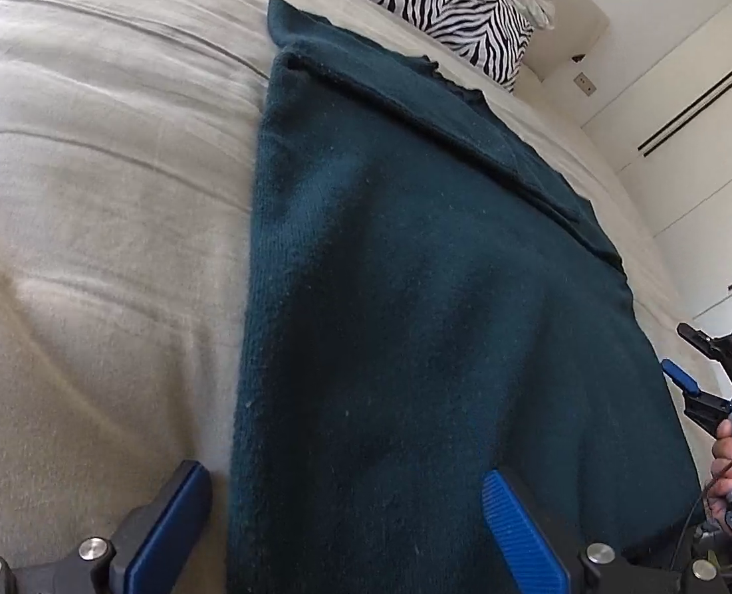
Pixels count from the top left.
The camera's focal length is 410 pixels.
* **sweater pixel:** (411, 308)
